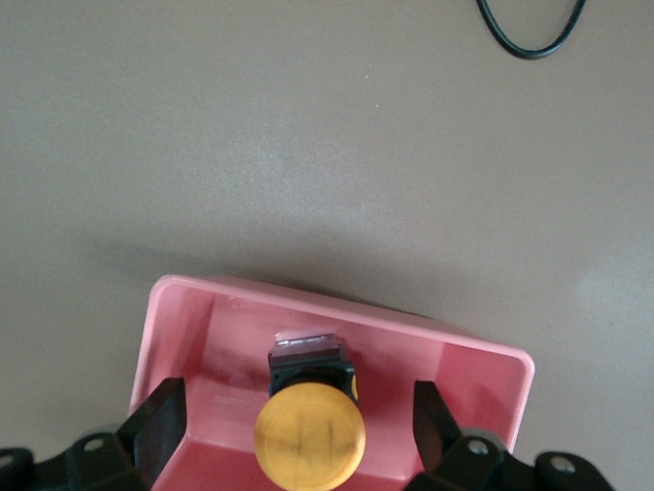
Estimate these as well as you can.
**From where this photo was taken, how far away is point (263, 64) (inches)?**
8.1 inches.

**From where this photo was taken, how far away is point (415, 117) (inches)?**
8.3 inches.

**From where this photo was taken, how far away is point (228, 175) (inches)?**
8.2 inches.

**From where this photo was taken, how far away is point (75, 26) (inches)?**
7.8 inches.

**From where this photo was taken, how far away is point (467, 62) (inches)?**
8.3 inches.

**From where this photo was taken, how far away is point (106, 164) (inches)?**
8.0 inches.

